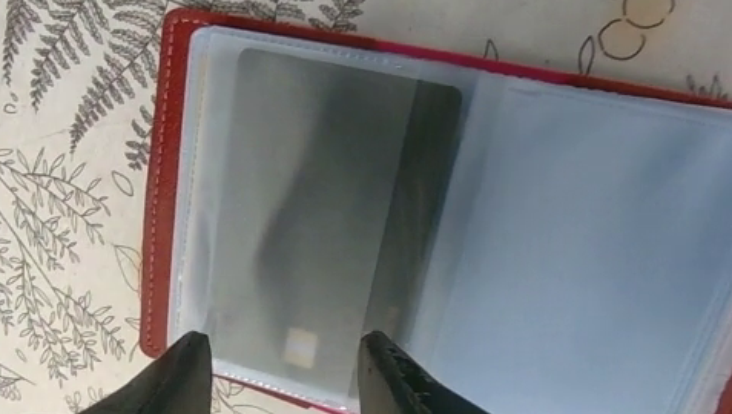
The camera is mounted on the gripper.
[request] Estimate the real-world distance between point (594, 400) and point (40, 201). I need it in cm. Just the number.
[reply] 17.2
[request] Estimate the real-world distance between point (138, 68) and point (465, 82). I need it in cm. Just the number.
[reply] 9.2
[request] Estimate the real-world distance between point (392, 230) and point (534, 361). I need it in cm. Just the number.
[reply] 4.6
[request] the depth at point (534, 361)? I need it in cm. Just the number.
[reply] 16.0
[request] Please tell me the depth of point (138, 68) as seen from the camera. I need it in cm. Just the number.
[reply] 18.5
[request] At what distance from the camera does point (465, 82) appear? I need it in cm. Just the number.
[reply] 15.4
[request] Say whether point (253, 144) sits closer to the lens than point (40, 201) does.
[reply] Yes
